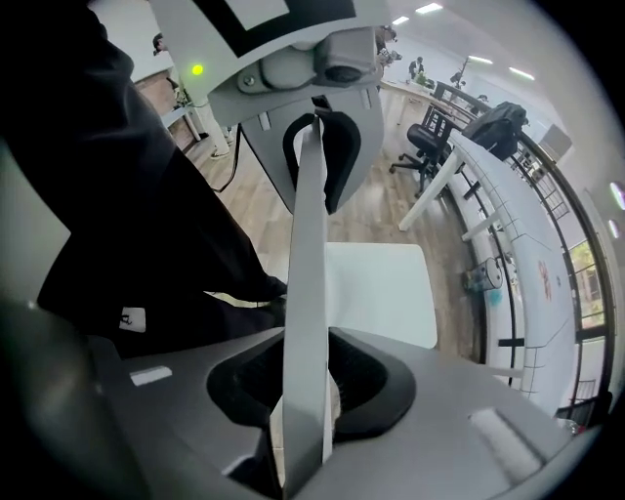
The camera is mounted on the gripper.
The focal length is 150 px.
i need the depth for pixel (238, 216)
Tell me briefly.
The image puts pixel (238, 216) at a depth of 43 inches.
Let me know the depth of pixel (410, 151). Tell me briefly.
The z-distance from the camera to pixel (410, 151) is 59 inches.
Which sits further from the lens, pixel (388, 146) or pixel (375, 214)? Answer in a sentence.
Between pixel (375, 214) and pixel (388, 146), the greater distance from the camera belongs to pixel (388, 146).
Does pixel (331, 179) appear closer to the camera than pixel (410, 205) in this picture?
Yes
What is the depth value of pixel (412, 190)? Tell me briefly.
Pixel (412, 190) sits 47 inches from the camera.
